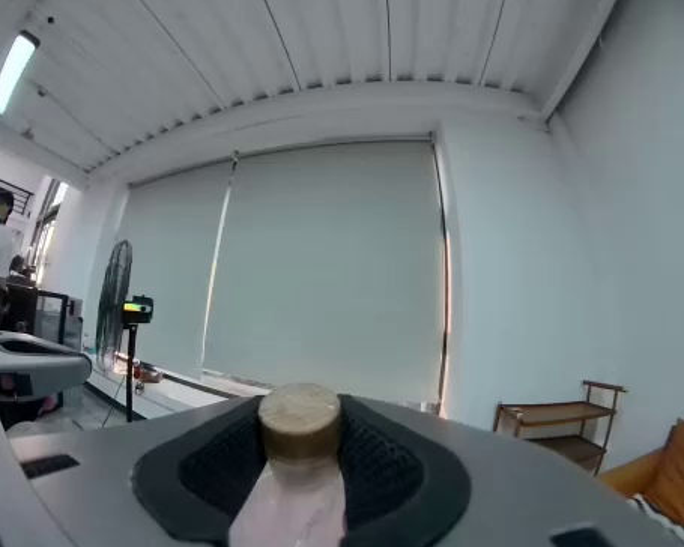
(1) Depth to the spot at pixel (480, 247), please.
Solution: approximately 129.4 cm
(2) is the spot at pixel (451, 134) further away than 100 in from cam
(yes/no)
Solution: no
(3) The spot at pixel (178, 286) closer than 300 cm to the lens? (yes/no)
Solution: yes
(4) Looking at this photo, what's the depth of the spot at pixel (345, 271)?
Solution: approximately 156.2 cm
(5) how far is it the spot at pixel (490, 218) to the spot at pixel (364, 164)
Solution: approximately 98.8 cm
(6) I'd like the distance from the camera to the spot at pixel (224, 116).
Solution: approximately 168.5 cm
